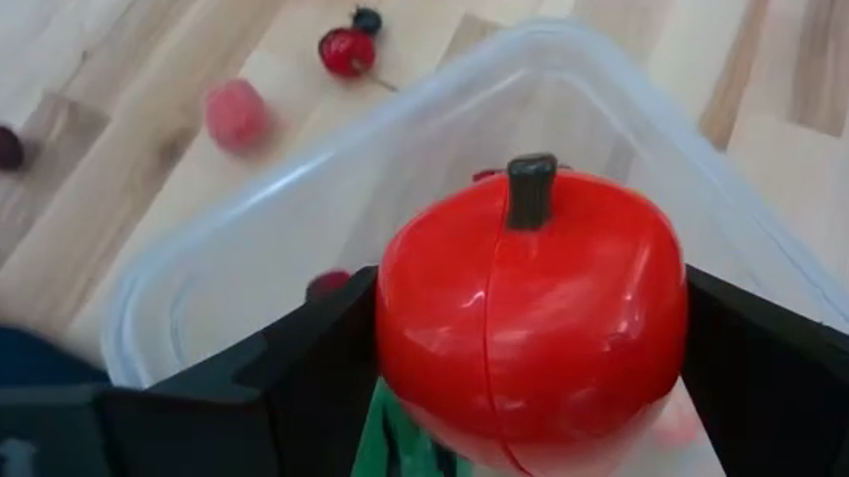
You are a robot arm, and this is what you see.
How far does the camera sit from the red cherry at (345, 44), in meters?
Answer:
0.222 meters
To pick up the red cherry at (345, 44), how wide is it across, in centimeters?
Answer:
2.4 centimeters
